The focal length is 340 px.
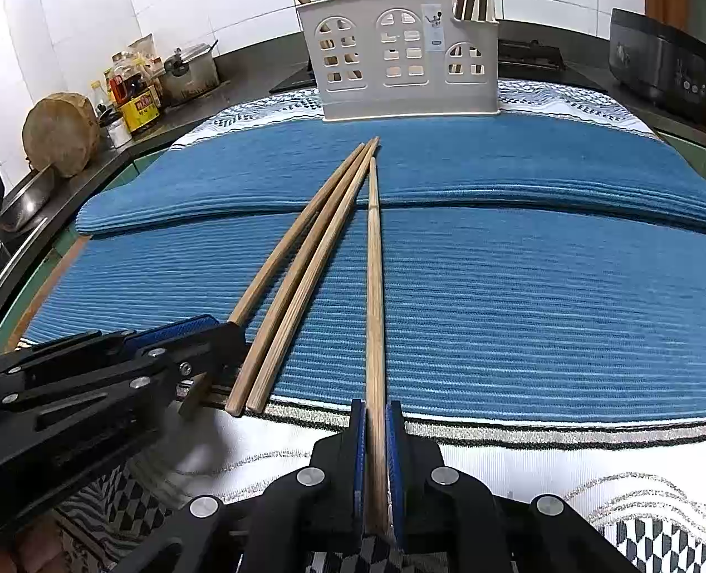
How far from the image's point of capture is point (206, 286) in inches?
7.93

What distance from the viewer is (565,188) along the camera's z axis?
19.0 cm

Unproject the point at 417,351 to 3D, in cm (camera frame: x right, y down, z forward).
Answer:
(2.7, 2.8, 14.3)

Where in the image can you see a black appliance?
[662, 64]

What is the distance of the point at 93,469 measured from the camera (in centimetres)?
6.2

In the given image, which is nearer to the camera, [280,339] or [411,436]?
[411,436]

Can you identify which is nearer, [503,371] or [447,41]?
[503,371]

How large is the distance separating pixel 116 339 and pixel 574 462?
200mm

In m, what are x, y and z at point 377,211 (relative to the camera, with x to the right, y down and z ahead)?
(0.014, -0.046, 0.207)

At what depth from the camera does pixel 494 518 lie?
0.183 feet

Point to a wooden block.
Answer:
(60,133)

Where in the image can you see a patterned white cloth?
(651, 481)

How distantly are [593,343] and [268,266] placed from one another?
17.4cm

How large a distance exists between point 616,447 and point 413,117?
1.095 feet

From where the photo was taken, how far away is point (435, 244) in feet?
0.619

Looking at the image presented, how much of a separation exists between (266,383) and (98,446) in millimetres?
83

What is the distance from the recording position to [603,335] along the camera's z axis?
128 mm

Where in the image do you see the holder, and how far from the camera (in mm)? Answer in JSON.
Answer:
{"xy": [400, 58], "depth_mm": 281}

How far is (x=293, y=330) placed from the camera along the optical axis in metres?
0.161

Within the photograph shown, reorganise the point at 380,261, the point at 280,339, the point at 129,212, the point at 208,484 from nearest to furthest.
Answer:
the point at 208,484
the point at 280,339
the point at 380,261
the point at 129,212

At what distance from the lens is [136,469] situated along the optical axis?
0.398 ft
